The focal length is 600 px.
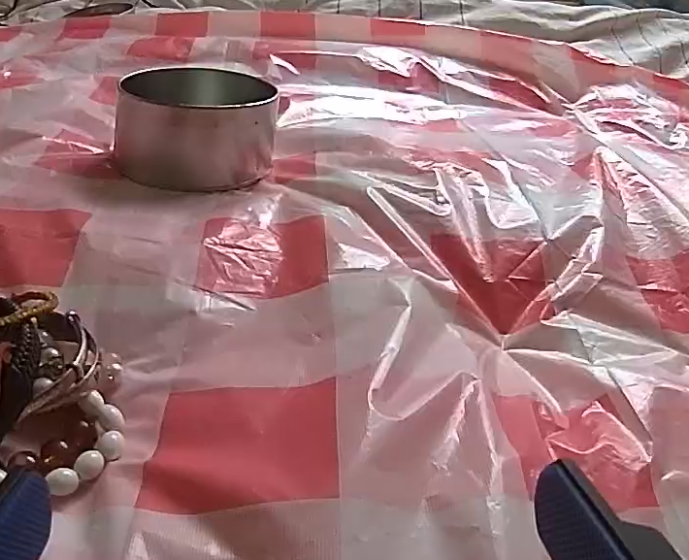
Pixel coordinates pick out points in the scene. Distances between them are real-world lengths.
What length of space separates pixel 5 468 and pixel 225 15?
56.1cm

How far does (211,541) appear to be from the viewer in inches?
5.46

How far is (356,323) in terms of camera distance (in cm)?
21.8

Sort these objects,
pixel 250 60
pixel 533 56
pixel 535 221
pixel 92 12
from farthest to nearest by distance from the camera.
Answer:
pixel 92 12, pixel 533 56, pixel 250 60, pixel 535 221

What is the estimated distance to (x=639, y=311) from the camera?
0.265 m

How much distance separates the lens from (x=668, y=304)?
27.1cm

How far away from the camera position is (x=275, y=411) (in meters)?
0.182

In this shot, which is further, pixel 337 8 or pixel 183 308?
pixel 337 8

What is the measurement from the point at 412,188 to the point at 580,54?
414 mm

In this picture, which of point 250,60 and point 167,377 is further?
point 250,60

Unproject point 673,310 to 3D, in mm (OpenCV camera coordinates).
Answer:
(166, 13, 268)

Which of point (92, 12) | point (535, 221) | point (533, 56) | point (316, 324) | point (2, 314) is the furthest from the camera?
point (92, 12)

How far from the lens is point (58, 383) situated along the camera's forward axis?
0.165 m

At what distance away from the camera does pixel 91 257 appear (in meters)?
0.244

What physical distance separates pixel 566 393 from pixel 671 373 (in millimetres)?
53

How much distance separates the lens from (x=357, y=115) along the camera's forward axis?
435 mm

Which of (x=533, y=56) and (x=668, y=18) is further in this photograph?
(x=668, y=18)

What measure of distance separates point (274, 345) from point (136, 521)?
86 millimetres

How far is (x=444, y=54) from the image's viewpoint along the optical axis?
22.33 inches

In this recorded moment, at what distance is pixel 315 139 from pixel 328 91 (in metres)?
0.104

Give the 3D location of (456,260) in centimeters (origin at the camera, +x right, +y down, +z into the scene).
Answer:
(5.2, -0.9, 27.6)

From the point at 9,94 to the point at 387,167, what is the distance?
0.919 ft

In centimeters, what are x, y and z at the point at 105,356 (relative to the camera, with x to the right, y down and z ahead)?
(-8.7, 2.8, 20.4)
